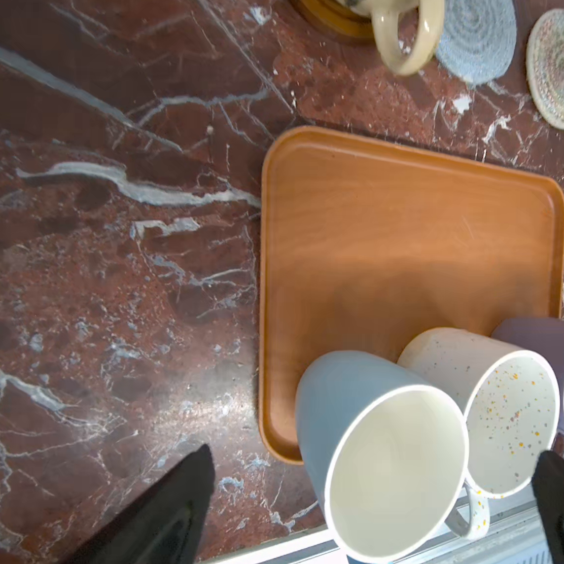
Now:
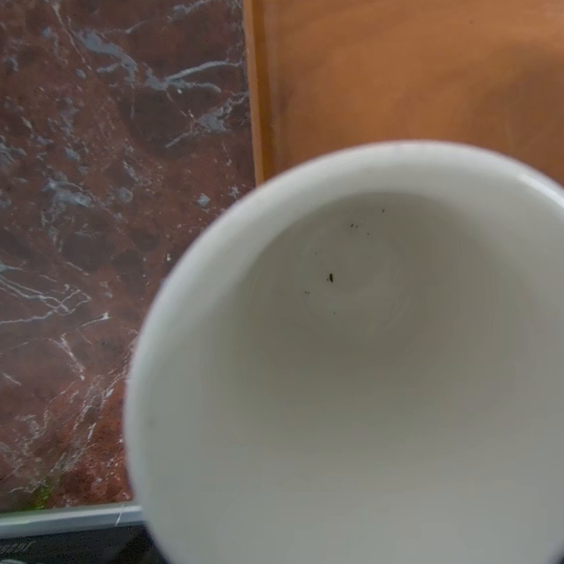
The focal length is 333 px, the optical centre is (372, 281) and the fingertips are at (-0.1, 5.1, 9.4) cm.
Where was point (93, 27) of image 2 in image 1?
[160, 252]
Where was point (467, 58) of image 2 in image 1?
[373, 265]
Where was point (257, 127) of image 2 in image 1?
[262, 306]
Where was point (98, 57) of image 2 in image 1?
[160, 269]
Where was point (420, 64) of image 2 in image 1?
[350, 268]
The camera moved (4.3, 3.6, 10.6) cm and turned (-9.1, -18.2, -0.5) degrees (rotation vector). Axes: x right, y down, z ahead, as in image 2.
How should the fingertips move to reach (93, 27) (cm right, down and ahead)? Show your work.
Match in image 1: (160, 252)
Lens distortion: small
With the camera's turn undone = (160, 252) rotated by (9.1, 18.2, 0.5) degrees = (285, 203)
Disparity in x = 285 - 93 = 192 px
Pixels from centre = 285 - 372 = -87 px
Depth = (focal length * move right - pixels from centre * move ahead) / disparity = (333 * 4.3 - (-87) * 10.6) / 192 = (1431.9 - (-922.2)) / 192 = 2354.1 / 192 = 12.3 cm
Right of the camera: about -10.3 cm
Down from the camera: about -8.8 cm
From the fingertips = (right, down, depth) - fingertips = (-10.3, -8.8, 12.3) - (-0.1, 5.1, 9.4) = (-10.2, -13.9, 2.9) cm
Between the fingers? no
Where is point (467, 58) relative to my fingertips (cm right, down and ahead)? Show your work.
Match in image 1: (373, 265)
Lens distortion: small
With the camera's turn undone = (373, 265) rotated by (9.1, 18.2, 0.5) degrees = (484, 209)
Disparity in y = 209 - 58 = 151 px
Pixels from centre = 209 - 281 = -72 px
Depth = (focal length * move down - pixels from centre * move ahead) / disparity = (333 * 3.6 - (-72) * 10.6) / 151 = (1198.8 - (-763.2)) / 151 = 1962 / 151 = 13.0 cm
Right of the camera: about 3.7 cm
Down from the camera: about -8.2 cm
From the fingertips = (right, down, depth) - fingertips = (3.7, -8.2, 13.0) - (-0.1, 5.1, 9.4) = (3.8, -13.3, 3.6) cm
Between the fingers? no
